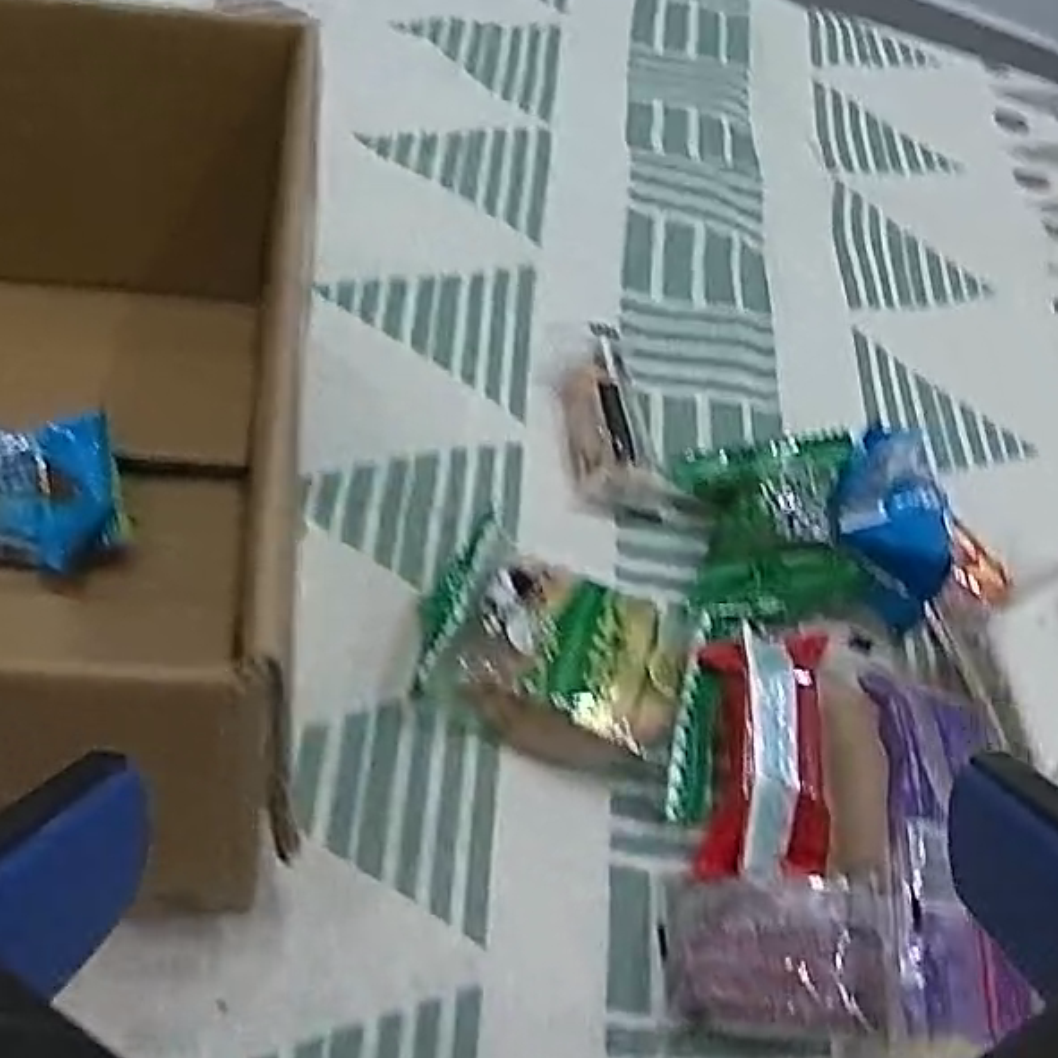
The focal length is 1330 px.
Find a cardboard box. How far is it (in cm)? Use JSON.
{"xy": [27, 210], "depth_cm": 34.8}
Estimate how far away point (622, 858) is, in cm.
30.6
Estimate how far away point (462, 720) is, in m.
0.318
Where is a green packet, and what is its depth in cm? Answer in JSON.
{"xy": [564, 663], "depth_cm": 31.6}
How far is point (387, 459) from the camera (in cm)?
36.8
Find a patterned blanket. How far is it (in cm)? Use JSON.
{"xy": [822, 219], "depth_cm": 50.3}
